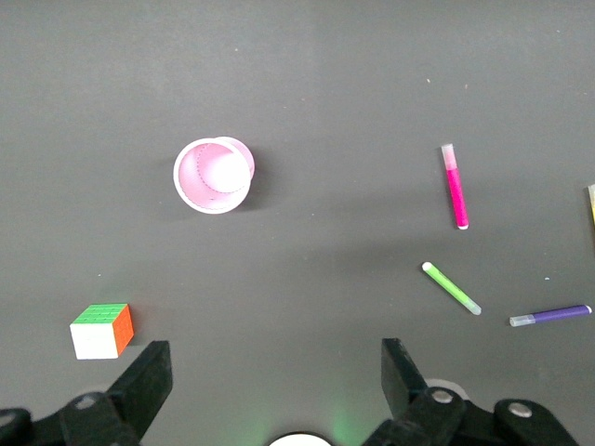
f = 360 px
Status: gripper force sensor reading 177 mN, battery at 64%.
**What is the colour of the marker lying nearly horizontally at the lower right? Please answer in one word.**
Purple

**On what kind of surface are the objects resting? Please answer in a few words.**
A plain grey surface

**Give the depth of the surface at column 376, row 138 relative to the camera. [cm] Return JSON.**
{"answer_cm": 51.4}

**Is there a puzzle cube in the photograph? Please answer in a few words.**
Yes, there is one.

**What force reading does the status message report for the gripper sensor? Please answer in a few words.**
177 mN

